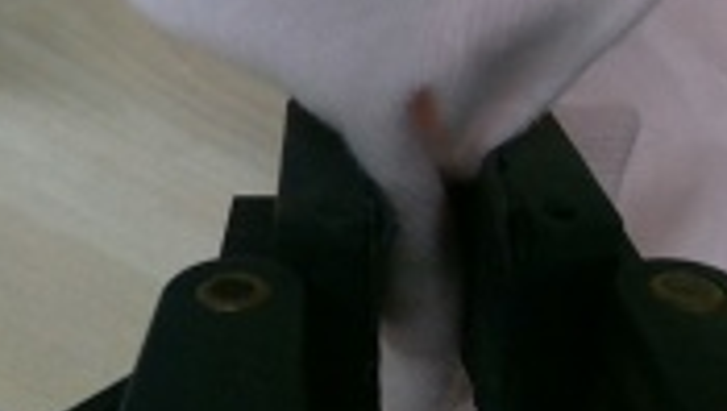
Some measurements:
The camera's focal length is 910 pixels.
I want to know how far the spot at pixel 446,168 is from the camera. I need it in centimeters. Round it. It's about 9 centimeters away.
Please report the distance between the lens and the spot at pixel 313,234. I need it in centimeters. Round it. About 8 centimeters.
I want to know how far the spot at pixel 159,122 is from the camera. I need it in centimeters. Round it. Somewhere near 21 centimeters.
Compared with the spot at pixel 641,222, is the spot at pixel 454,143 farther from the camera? no
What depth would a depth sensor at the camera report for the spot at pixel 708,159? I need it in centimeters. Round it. Roughly 20 centimeters.
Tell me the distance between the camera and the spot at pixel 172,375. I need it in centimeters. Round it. I'd estimate 6 centimeters.
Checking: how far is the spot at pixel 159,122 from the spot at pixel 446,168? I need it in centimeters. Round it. Around 13 centimeters, point to point.
